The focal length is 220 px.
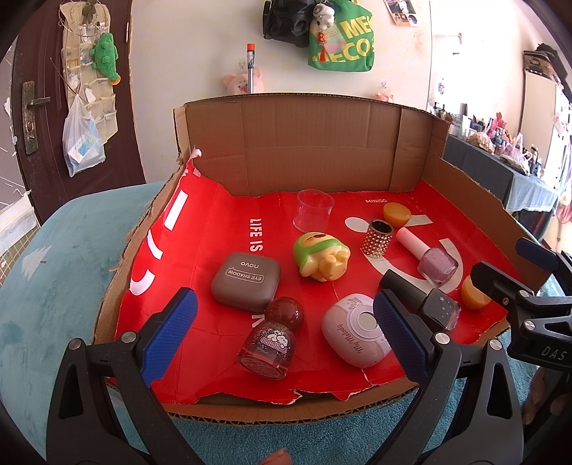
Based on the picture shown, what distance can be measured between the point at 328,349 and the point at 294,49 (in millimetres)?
1183

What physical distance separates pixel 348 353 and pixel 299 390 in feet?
0.12

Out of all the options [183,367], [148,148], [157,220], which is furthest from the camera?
[148,148]

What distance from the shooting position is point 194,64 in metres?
0.82

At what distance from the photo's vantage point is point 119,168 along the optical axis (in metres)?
0.88

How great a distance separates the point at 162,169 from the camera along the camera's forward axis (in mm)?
1167

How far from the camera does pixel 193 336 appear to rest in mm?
128

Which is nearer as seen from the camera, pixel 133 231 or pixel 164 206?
pixel 133 231

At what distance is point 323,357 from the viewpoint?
126mm

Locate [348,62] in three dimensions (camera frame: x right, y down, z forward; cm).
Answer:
(29.1, -75.5, 76.3)

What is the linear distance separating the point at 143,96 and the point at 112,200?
1.00 m

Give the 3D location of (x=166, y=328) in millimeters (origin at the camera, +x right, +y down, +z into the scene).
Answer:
(-47, 40, 73)

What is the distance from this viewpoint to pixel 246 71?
0.88m

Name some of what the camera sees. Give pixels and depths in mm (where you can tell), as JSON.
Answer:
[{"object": "grey eyeshadow compact", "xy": [245, 279], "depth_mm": 158}, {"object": "glitter bottle", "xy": [268, 343], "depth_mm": 109}, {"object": "green-capped toy", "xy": [321, 256], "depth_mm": 161}, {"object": "white case", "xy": [353, 334], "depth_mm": 116}, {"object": "clear cup", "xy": [314, 214]}]

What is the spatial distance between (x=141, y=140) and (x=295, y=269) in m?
1.32

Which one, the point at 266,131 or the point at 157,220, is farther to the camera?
the point at 266,131

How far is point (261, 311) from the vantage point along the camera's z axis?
0.493 feet

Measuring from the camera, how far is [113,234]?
0.755ft
